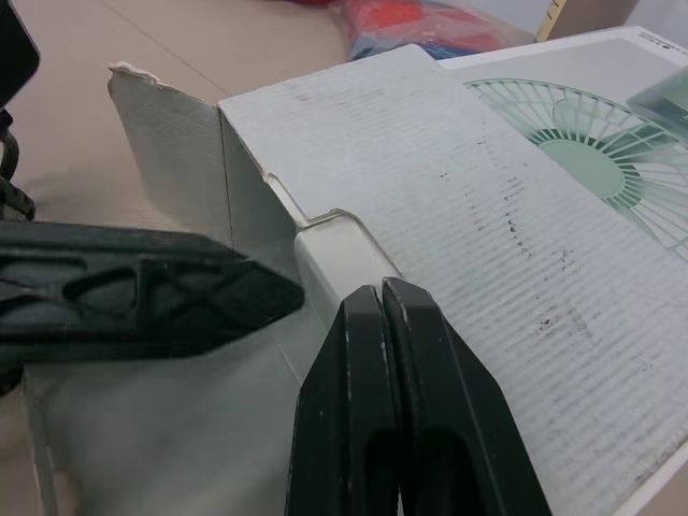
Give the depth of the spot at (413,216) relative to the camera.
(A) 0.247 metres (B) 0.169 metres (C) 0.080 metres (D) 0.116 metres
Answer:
D
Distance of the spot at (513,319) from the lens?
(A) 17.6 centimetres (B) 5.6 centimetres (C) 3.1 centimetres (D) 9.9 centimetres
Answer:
D
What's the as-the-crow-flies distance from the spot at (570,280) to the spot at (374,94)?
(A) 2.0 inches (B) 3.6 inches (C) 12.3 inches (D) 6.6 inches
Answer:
B
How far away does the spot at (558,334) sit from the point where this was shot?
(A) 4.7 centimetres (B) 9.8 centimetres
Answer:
B
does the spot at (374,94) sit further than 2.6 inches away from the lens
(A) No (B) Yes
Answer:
B
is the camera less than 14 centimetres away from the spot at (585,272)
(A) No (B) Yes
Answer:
B
